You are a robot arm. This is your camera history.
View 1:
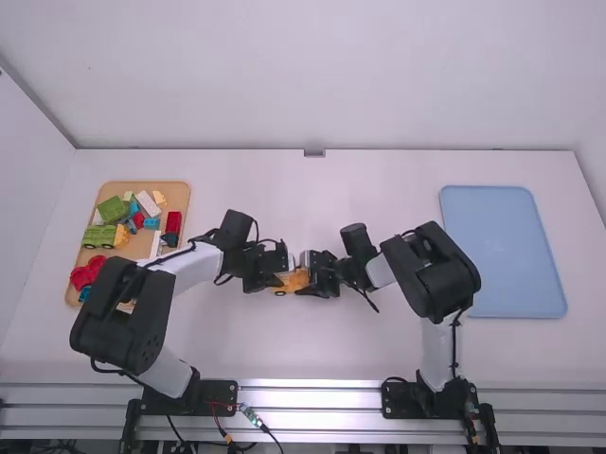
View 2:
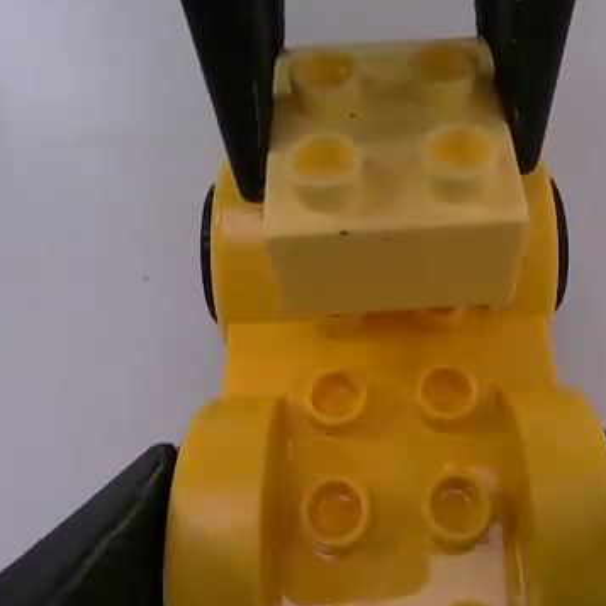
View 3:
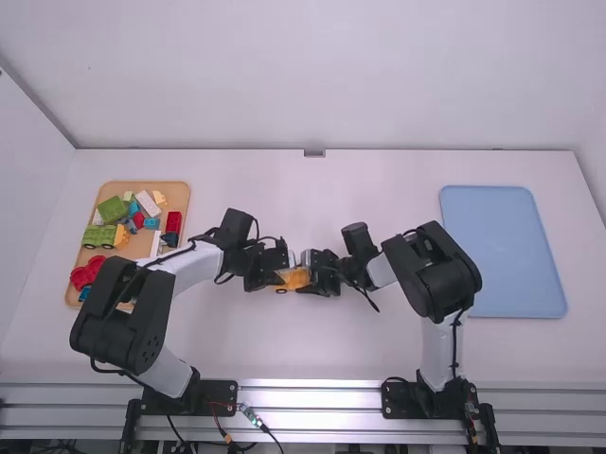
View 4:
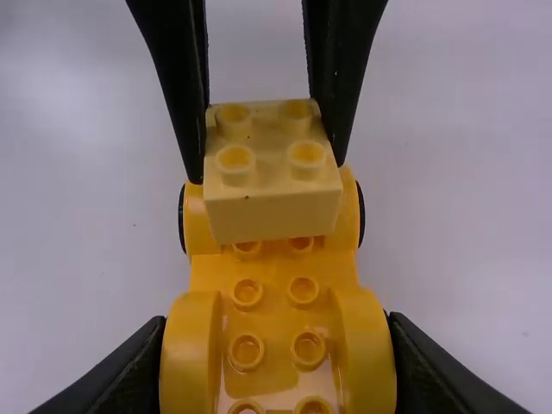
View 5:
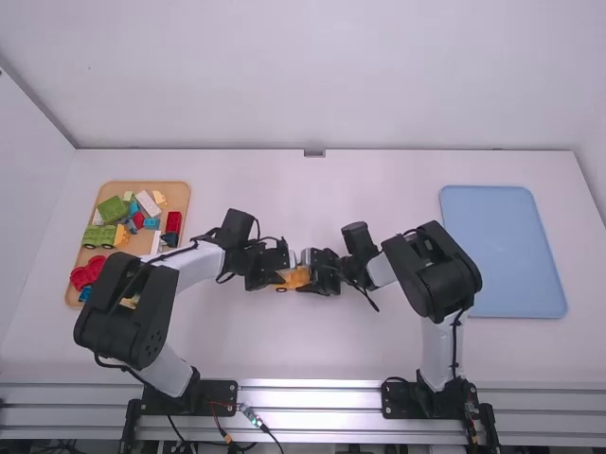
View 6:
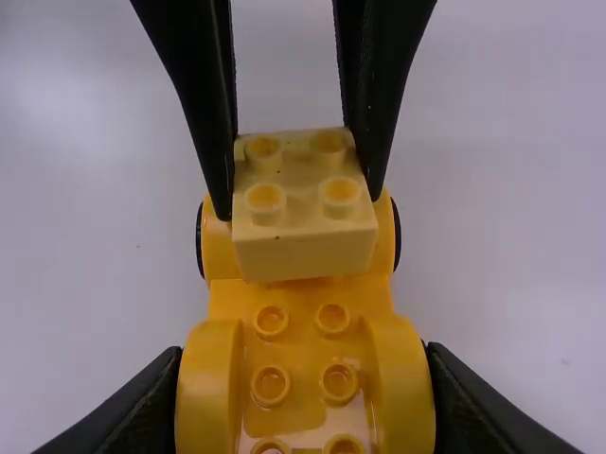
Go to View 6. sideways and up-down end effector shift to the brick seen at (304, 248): left by 0.0 in; up by 1.3 in
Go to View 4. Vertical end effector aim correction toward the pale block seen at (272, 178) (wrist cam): up
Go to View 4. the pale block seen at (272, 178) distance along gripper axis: 0.3 in
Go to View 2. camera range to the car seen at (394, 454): 3.7 in
